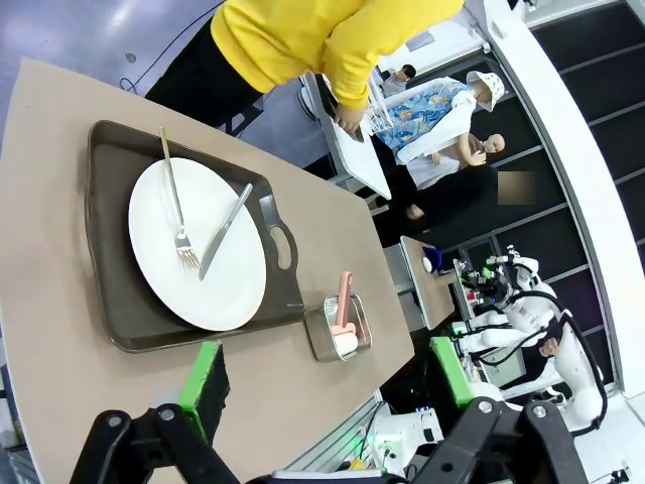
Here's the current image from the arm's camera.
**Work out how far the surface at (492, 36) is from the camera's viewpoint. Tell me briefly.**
Seen from the camera, the surface at (492, 36) lies at a depth of 3.70 m.

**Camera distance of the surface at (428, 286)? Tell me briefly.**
Measured from the camera, the surface at (428, 286) is 2.35 m away.

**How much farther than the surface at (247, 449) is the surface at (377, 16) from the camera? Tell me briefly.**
The depth of the surface at (377, 16) exceeds that of the surface at (247, 449) by 0.25 m.

